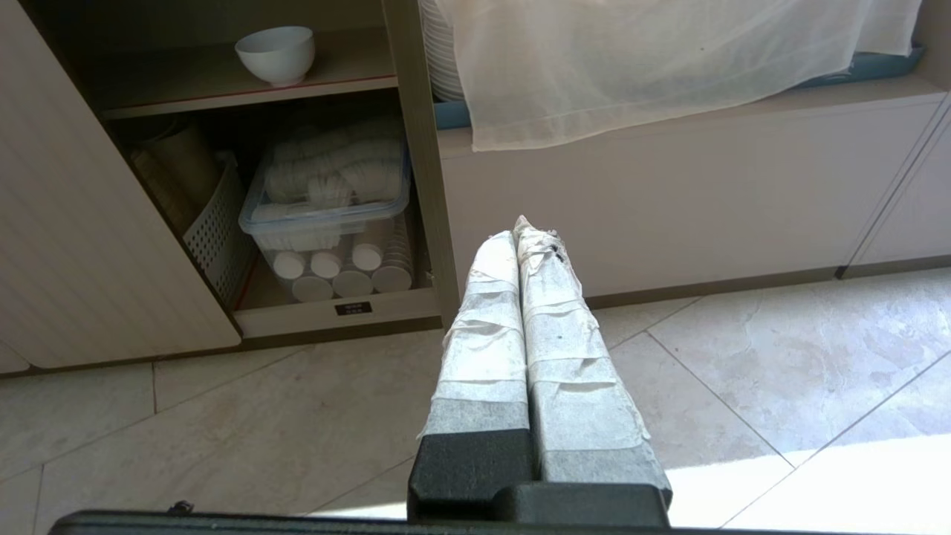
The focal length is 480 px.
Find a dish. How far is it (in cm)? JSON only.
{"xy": [276, 54], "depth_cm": 68.6}
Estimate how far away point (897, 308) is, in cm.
98.2
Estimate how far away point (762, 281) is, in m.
1.036
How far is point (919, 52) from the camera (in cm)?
77.3
